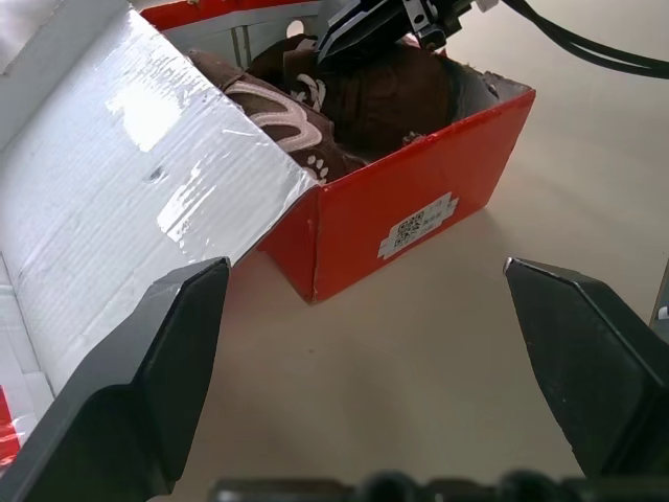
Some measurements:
The spot at pixel (214,156) is at a depth of 13.6 cm.
Looking through the camera, the spot at pixel (120,263) is about 13.5 cm away.
The straight-line distance between the spot at pixel (214,156) and the spot at pixel (120,263) is 4.7 cm.
The straight-line distance between the spot at pixel (157,263) and the spot at pixel (96,292) is 2.5 cm.
The depth of the spot at pixel (544,337) is 8.6 cm.
The distance between the camera and the spot at pixel (227,99) comes out to 14.5 cm.
